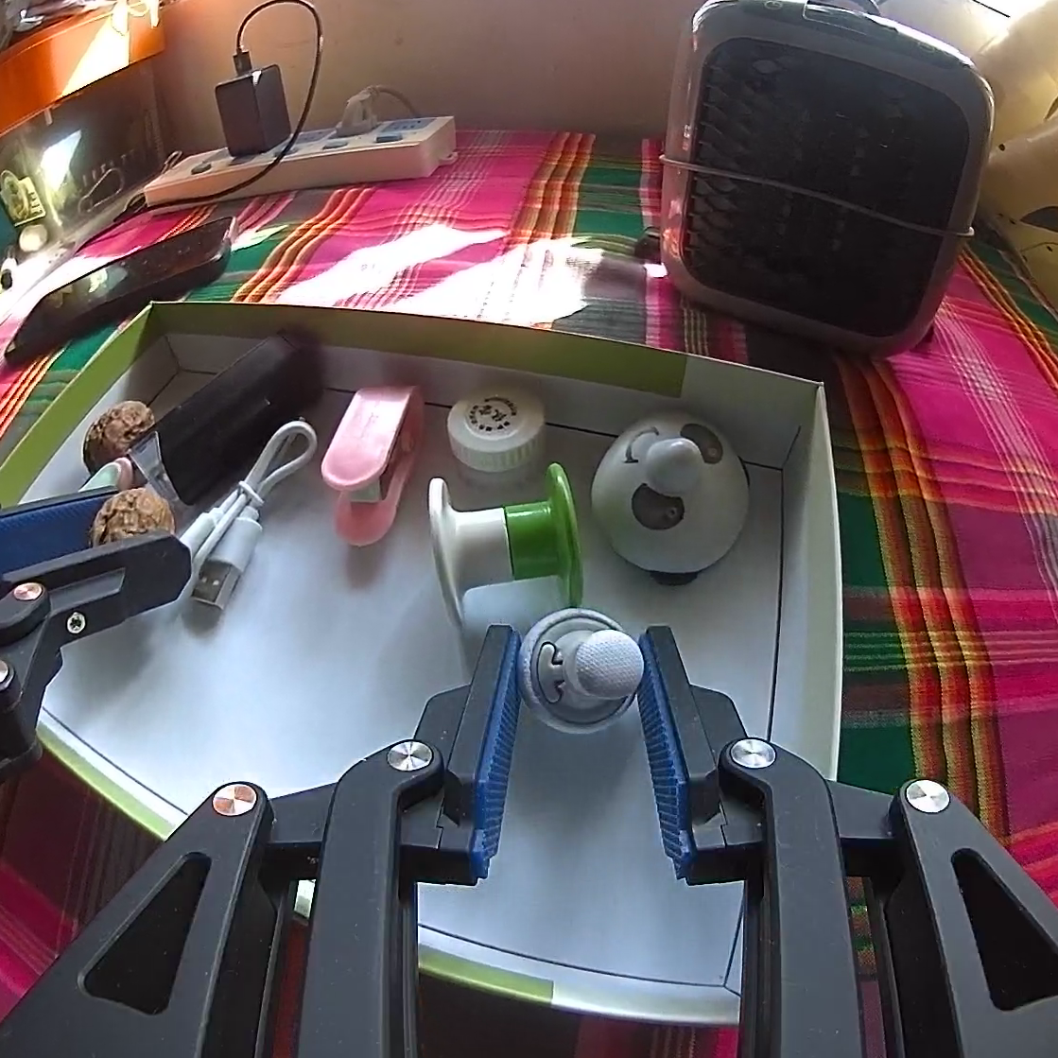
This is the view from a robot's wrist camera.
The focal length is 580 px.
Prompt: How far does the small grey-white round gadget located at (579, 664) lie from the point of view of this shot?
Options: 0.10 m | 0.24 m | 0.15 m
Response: 0.10 m

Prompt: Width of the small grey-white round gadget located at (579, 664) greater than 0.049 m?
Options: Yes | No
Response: No

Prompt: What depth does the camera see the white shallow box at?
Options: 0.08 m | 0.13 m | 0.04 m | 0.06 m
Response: 0.13 m

